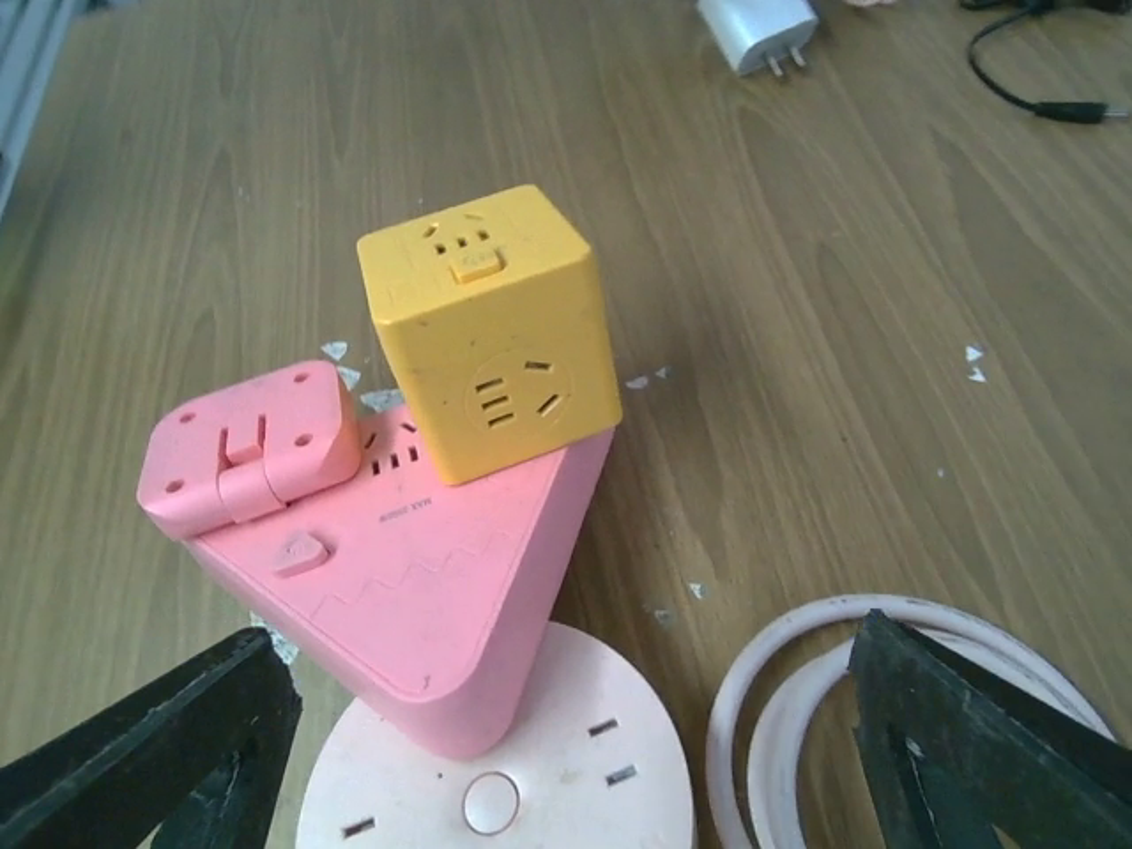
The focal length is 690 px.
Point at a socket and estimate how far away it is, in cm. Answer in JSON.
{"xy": [481, 287], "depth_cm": 17.3}
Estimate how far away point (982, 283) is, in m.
0.269
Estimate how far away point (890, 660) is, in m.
0.083
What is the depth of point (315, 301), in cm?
32.0
